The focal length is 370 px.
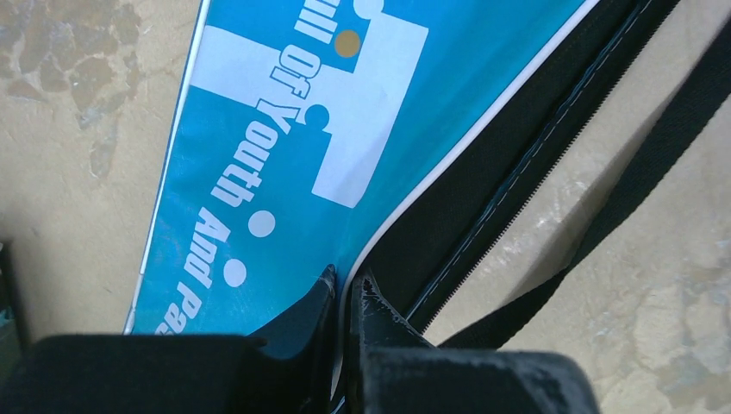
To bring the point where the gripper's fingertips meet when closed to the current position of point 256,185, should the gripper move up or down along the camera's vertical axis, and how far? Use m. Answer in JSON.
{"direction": "up", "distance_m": 0.037}

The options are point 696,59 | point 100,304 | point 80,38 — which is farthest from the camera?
point 100,304

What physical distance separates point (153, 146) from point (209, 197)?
4.5 centimetres

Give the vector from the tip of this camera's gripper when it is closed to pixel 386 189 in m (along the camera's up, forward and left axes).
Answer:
(0.035, 0.024, -0.015)

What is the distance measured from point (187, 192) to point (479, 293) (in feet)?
0.525

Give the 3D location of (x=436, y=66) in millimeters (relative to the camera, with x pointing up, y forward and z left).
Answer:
(66, 170, -30)

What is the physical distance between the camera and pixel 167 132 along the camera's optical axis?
0.195m

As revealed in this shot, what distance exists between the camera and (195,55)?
18.4 centimetres

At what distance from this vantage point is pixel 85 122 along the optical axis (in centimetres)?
19.9

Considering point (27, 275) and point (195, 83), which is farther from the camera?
point (27, 275)

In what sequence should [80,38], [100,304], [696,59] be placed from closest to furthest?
[696,59], [80,38], [100,304]

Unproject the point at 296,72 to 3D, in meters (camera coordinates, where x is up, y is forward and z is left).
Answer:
(0.066, 0.178, 0.036)

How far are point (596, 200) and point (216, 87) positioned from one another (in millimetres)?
195

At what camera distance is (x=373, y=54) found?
0.173m

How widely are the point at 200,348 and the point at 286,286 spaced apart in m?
0.152

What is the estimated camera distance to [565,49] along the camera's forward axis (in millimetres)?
170

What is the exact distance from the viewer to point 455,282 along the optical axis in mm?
192

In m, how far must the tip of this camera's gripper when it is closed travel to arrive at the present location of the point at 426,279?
0.058

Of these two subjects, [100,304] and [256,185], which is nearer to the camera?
[256,185]

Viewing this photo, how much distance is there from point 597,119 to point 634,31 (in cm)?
4.1

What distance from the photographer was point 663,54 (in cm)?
16.7

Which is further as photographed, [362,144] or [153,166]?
[153,166]

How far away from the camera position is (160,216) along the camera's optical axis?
0.196 meters

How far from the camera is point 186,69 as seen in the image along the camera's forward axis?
0.187 meters

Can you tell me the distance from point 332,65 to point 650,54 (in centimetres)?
14.6

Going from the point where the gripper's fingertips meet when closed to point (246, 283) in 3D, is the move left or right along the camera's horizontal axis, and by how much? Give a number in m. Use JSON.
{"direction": "left", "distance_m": 0.055}

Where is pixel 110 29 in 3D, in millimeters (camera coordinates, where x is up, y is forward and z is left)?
(94, 190, 135)
